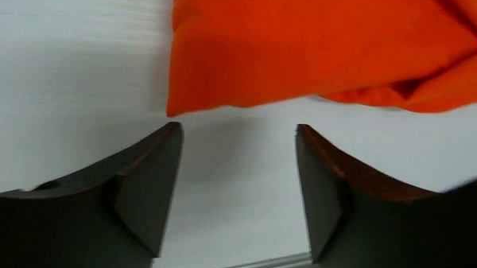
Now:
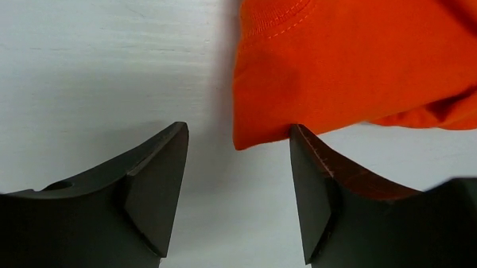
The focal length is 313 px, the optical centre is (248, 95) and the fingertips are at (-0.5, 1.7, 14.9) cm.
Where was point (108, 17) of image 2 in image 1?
out of view
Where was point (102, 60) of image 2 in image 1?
[78, 28]
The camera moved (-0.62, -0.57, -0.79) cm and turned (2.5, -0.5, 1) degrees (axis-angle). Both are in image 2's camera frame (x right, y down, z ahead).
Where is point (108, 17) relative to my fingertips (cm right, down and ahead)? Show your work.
In image 1: out of view, so can't triangulate
Estimated depth ≈ 15.2 cm
Right of the camera = (x - centre x) × depth / focal length = (108 - 248) × 15.2 / 313 = -6.8 cm
Down from the camera = (y - centre y) × depth / focal length = (17 - 95) × 15.2 / 313 = -3.8 cm
From the fingertips = (right, down, depth) - fingertips = (-6.8, -3.8, 15.2) - (-0.5, 1.7, 14.9) = (-6.3, -5.5, 0.3) cm
Between the fingers? no
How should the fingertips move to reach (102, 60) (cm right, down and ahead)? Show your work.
In image 1: (78, 28)
Lens distortion: small
Corrected for the turn = (78, 28) rotated by (-2.5, 0.5, -1) degrees = (82, 45)
Disparity in x = 82 - 102 = -20 px
Pixels from centre = 82 - 248 = -166 px
Depth = (focal length × move right - pixels from centre × move ahead) / disparity = (313 × (-0.62) - (-166) × (-0.79)) / (-20) = (-194.06 - 131.14) / (-20) = -325.2 / (-20) = 16.3 cm
Right of the camera = (x - centre x) × depth / focal length = (102 - 248) × 16.3 / 313 = -7.6 cm
Down from the camera = (y - centre y) × depth / focal length = (60 - 95) × 16.3 / 313 = -1.8 cm
From the fingertips = (right, down, depth) - fingertips = (-7.6, -1.8, 16.3) - (-0.5, 1.7, 14.9) = (-7.1, -3.5, 1.4) cm
Between the fingers? no
